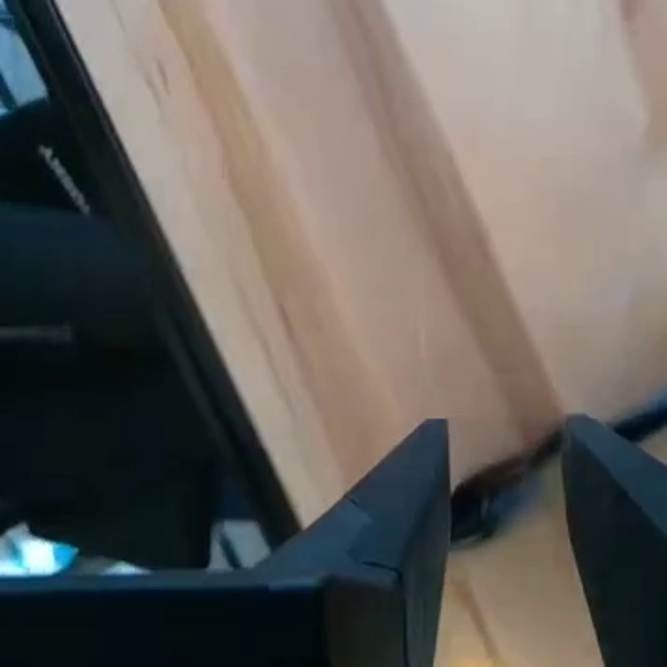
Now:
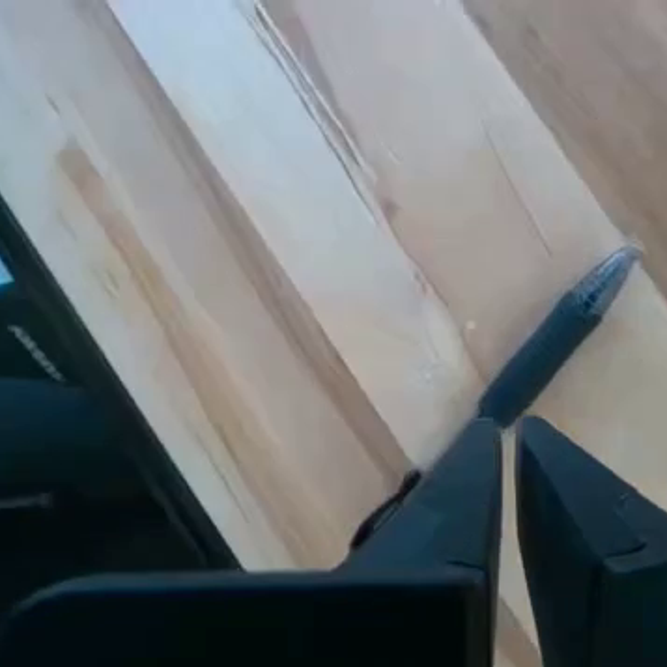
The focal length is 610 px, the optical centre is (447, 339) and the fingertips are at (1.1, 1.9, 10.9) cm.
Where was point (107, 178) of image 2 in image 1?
out of view
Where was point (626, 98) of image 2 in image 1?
out of view
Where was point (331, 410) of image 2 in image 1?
[449, 302]
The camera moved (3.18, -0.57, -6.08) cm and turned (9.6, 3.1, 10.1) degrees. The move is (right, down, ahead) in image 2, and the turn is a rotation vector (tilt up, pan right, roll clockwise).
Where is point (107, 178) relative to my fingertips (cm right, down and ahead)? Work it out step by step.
Match in image 1: out of view, so can't triangulate
Depth by eye ≈ 21.2 cm
Right of the camera ≈ -12.0 cm
Down from the camera ≈ -5.7 cm
Offset = (right, down, depth) - fingertips = (-12.0, -5.7, 21.2) - (1.1, 1.9, 10.9) = (-13.1, -7.6, 10.3) cm
Between the fingers? no
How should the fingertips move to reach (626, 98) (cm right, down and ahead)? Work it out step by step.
Match in image 1: out of view, so can't triangulate
Depth by eye ≈ 13.4 cm
Right of the camera = (x - centre x) * depth / focal length = (626 - 447) * 13.4 / 610 = 3.9 cm
Down from the camera = (y - centre y) * depth / focal length = (98 - 339) * 13.4 / 610 = -5.3 cm
Offset = (right, down, depth) - fingertips = (3.9, -5.3, 13.4) - (1.1, 1.9, 10.9) = (2.8, -7.2, 2.5) cm
Between the fingers? no
